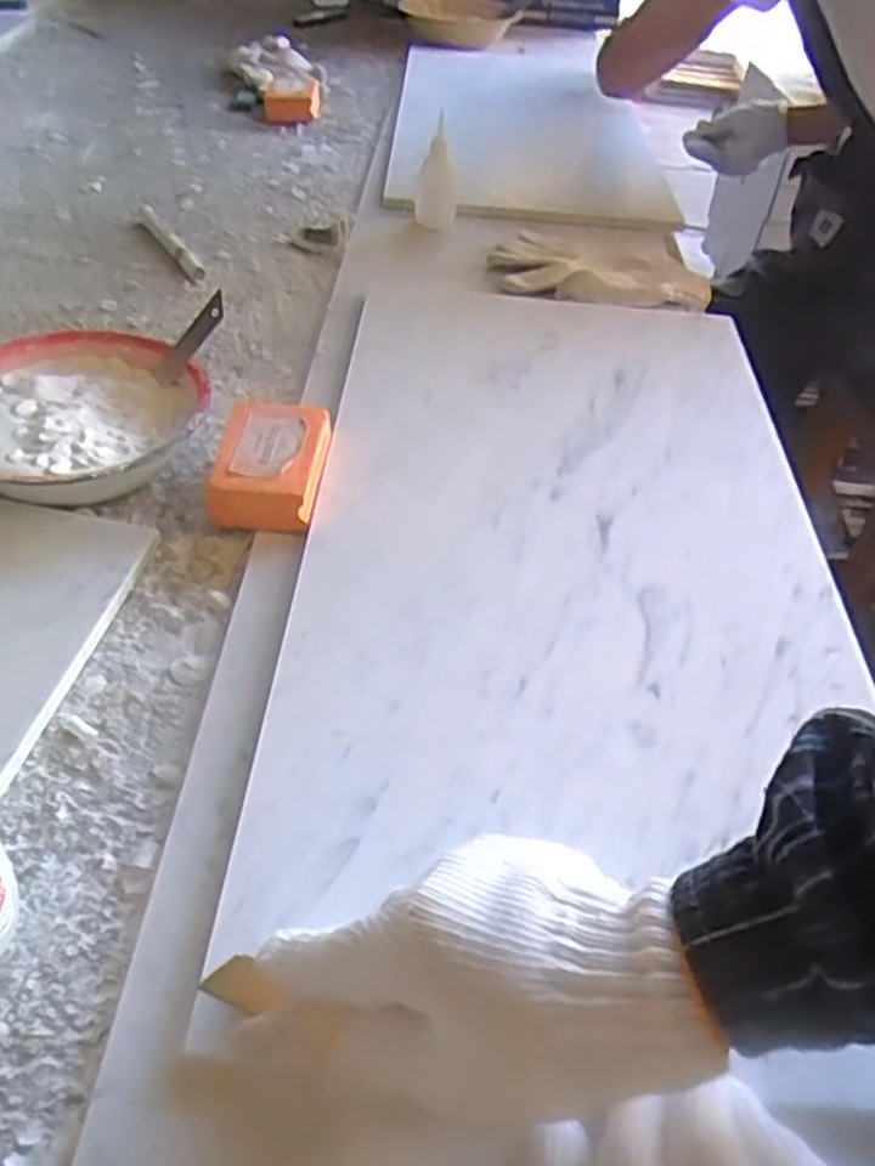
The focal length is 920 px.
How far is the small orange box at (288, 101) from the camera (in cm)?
112.3
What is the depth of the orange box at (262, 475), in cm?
55.2
